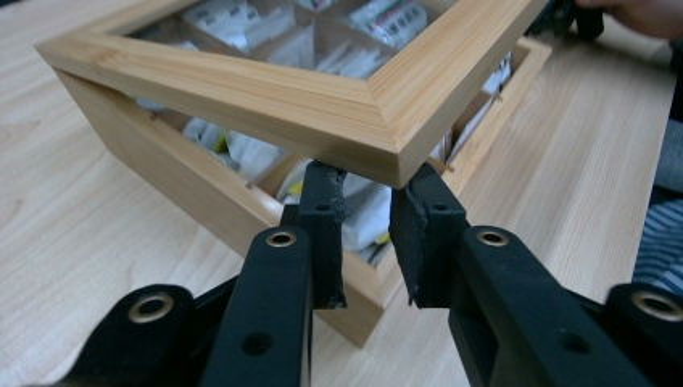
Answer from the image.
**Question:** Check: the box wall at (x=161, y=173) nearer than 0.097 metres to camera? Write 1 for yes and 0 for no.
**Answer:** 0

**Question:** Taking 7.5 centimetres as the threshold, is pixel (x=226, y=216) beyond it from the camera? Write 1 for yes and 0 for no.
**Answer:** 1

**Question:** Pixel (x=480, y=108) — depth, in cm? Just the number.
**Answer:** 21.2

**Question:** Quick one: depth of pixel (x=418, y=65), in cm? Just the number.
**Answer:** 10.9

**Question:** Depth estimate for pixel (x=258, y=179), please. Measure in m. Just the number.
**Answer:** 0.172

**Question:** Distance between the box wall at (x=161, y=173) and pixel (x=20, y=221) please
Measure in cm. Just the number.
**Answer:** 10.4

